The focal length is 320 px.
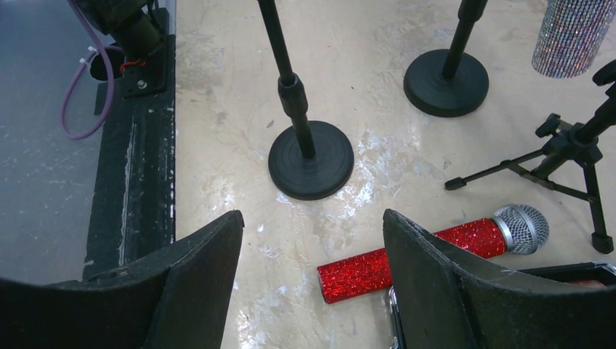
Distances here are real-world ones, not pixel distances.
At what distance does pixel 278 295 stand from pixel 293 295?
1.7 centimetres

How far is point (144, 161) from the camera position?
439 millimetres

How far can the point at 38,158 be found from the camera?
0.46 m

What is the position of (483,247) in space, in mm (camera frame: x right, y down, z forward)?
(163, 66, 302)

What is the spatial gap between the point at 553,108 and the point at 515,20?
16.4 centimetres

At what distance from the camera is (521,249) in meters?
0.30

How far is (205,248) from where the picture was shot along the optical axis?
0.10 m

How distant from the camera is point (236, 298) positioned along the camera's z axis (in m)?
0.35

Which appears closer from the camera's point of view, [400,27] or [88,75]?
[400,27]

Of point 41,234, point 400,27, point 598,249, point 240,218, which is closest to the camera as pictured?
point 240,218

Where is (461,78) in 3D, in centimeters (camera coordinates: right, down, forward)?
(19.6, -13.2, 41.5)

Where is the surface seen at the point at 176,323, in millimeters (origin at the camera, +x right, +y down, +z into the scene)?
(-35, 37, 80)

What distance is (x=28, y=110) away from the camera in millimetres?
505

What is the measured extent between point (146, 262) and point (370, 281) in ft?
0.84

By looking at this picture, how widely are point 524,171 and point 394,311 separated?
8.14 inches

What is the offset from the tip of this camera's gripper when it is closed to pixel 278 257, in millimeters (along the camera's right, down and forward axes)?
(-39, 64, 214)

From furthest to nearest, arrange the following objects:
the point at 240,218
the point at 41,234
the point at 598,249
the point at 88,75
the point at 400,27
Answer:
the point at 88,75
the point at 400,27
the point at 41,234
the point at 598,249
the point at 240,218

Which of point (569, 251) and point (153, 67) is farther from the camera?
point (153, 67)

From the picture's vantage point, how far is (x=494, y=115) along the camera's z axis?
40.4cm

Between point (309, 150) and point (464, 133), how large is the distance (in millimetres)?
200

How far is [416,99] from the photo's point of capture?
0.42m

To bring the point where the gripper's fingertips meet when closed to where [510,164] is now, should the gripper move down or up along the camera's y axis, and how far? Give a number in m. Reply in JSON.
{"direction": "up", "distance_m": 0.040}

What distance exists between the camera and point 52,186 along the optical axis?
17.15 inches

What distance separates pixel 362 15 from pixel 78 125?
0.48m

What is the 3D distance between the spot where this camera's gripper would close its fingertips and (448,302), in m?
0.08

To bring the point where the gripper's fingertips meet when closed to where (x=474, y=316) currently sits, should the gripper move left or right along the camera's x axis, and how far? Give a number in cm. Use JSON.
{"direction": "right", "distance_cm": 3.4}

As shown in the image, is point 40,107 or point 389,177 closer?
point 389,177
